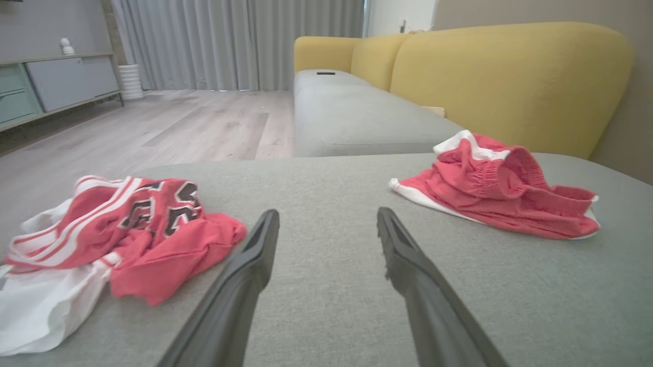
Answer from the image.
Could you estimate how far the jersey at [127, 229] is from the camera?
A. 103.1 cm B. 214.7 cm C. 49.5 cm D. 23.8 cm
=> D
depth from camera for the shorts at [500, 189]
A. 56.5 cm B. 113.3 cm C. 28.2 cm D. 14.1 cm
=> C
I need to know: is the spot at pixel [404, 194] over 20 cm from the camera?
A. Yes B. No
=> A
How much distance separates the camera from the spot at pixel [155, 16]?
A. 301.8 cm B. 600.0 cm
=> A
